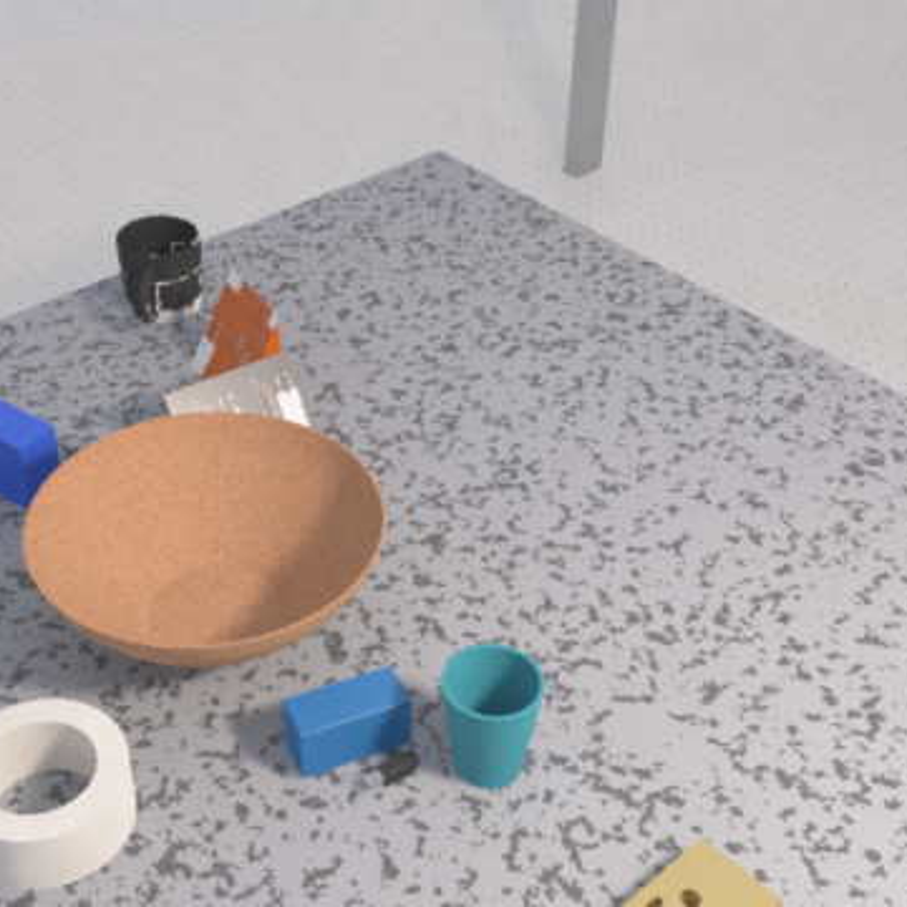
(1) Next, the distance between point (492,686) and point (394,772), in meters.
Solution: 0.087 meters
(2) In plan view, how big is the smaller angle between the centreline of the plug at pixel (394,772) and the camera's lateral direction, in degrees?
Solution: 38 degrees
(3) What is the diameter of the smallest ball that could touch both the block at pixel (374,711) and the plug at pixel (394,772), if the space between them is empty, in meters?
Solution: 0.013 meters
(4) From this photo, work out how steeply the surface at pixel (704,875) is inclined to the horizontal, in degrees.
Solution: 0 degrees
